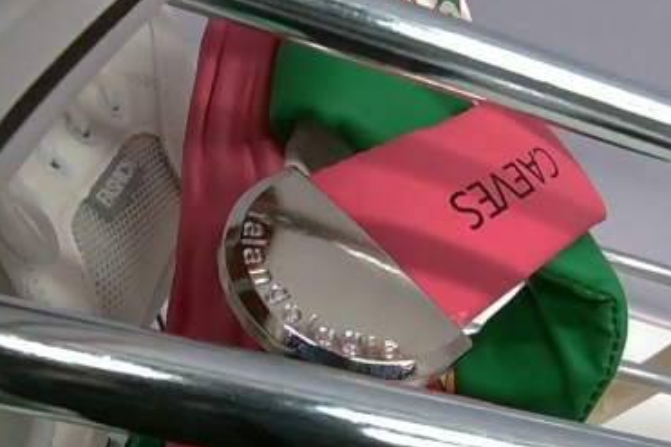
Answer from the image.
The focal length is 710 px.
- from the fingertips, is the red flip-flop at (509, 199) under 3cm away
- nope
